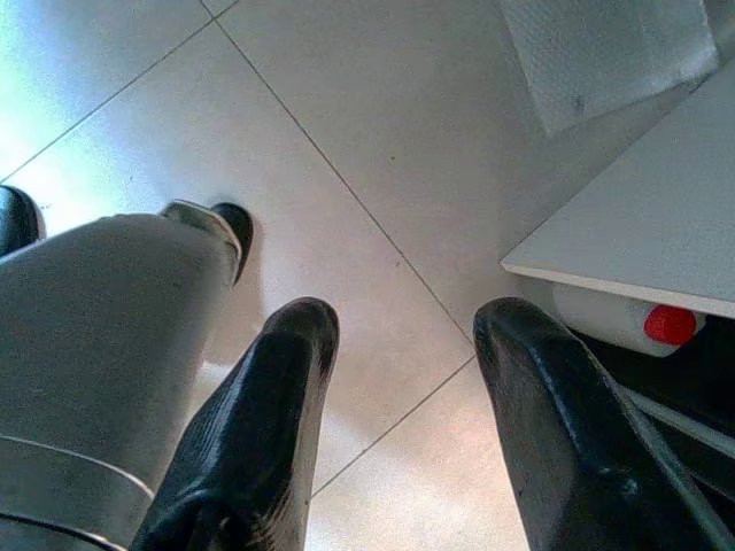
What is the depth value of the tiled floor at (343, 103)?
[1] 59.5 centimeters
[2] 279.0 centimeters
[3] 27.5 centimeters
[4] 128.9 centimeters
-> 1
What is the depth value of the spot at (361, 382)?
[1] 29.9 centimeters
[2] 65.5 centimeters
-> 2
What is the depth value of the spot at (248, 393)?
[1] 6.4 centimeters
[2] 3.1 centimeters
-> 1
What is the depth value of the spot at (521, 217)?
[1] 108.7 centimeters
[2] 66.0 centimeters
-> 2
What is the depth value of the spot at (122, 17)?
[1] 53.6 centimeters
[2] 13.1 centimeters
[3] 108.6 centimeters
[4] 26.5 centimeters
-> 1
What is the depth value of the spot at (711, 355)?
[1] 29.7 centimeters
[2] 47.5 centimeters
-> 2
